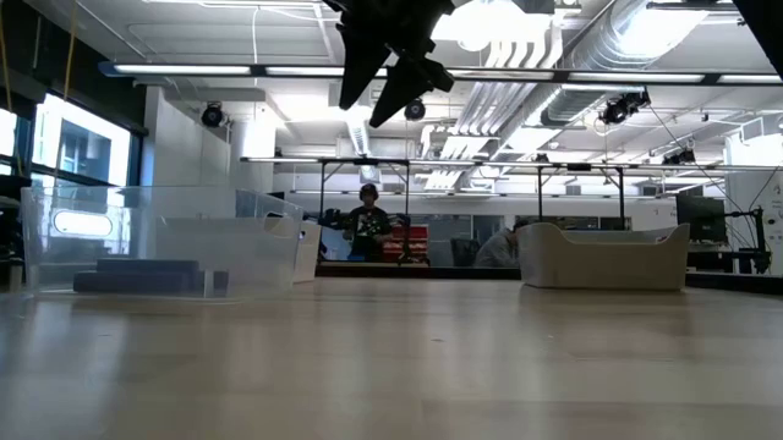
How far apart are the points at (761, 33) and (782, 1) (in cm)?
3.3
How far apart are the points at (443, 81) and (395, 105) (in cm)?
6.4
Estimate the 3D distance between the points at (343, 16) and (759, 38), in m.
0.424
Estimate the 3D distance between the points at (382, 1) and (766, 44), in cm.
38.4
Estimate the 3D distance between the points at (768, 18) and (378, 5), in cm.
37.7
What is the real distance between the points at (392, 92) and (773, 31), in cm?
37.5
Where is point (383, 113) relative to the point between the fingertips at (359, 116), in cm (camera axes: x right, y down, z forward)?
2.6, -0.7, 1.3
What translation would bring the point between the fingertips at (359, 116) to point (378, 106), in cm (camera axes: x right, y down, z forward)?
2.1, -1.6, 1.9
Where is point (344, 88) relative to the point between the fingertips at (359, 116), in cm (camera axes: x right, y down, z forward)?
-1.3, -2.1, -2.8
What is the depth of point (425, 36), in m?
0.399
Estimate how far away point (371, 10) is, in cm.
33.6
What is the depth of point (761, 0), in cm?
38.3
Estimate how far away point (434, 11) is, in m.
0.391
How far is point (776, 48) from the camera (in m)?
0.390
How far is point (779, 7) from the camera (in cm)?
37.1
